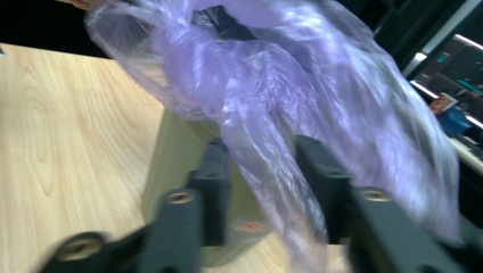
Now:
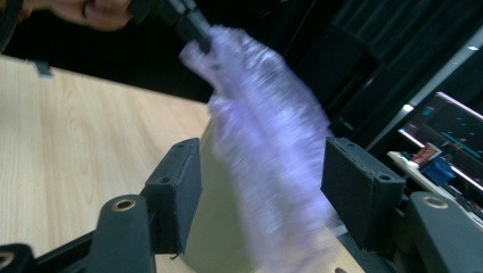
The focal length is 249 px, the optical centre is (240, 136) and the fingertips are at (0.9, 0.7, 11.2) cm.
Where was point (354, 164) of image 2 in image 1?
[310, 161]
